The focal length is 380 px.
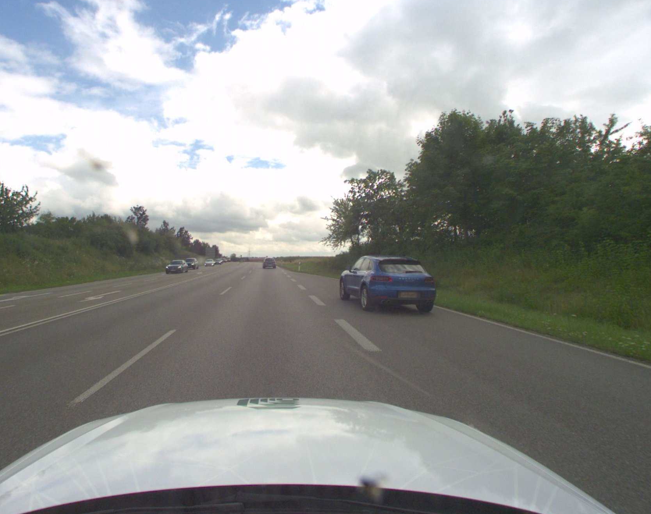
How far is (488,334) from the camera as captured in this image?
27.0ft

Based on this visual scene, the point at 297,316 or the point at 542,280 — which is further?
the point at 542,280

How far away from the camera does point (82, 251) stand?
3730cm

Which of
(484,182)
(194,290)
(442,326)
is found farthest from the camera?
(484,182)

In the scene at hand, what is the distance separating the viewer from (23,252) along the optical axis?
26477 mm

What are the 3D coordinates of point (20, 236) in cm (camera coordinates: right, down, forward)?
(-2637, -173, 2881)

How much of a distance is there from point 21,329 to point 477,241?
76.4 ft

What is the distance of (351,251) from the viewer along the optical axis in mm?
40767

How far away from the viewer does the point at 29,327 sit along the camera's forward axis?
306 inches

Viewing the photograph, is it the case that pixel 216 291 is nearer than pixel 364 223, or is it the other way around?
pixel 216 291

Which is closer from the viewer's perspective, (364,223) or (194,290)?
(194,290)

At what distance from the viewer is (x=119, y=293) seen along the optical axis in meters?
16.4

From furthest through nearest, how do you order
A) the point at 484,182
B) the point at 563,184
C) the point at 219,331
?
1. the point at 484,182
2. the point at 563,184
3. the point at 219,331

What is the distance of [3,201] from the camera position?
33169mm

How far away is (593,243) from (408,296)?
1109 centimetres

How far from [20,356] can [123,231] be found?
45.0 meters

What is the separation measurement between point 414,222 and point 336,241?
1238 cm

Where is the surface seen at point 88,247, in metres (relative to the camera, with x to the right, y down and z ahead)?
(-26.87, -1.05, 38.87)

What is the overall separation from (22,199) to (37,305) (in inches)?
1112

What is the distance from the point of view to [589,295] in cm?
1329

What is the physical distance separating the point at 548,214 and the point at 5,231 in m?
43.3

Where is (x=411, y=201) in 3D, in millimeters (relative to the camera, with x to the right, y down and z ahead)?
(6784, -4548, 33181)

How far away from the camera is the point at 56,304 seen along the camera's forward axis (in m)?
12.2
